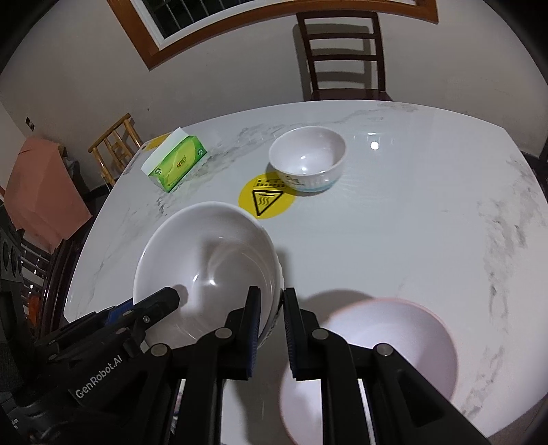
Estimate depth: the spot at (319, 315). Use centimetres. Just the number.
22.5
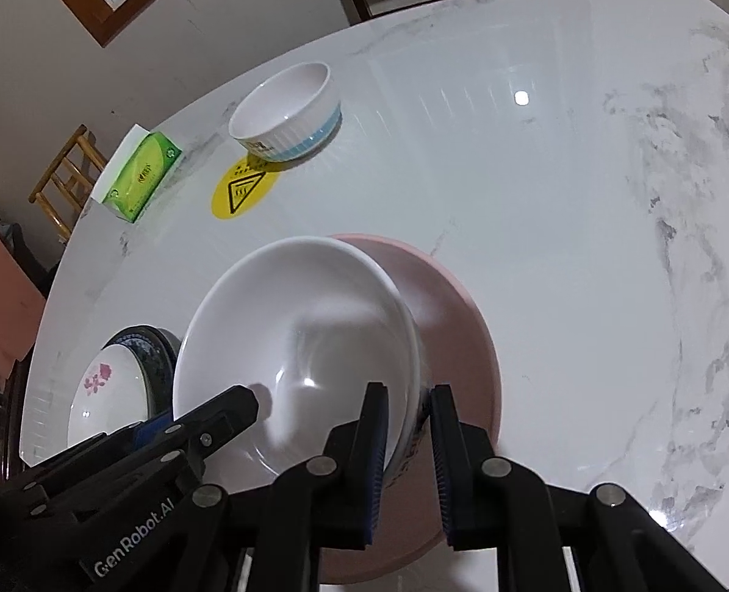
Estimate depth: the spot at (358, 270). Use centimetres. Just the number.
14.6
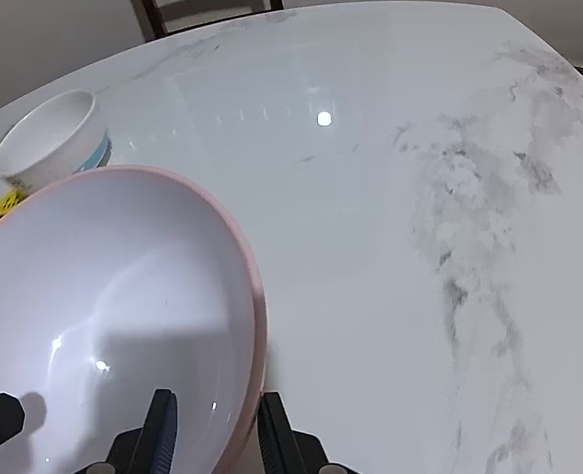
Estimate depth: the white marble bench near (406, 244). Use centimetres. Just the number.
22.9
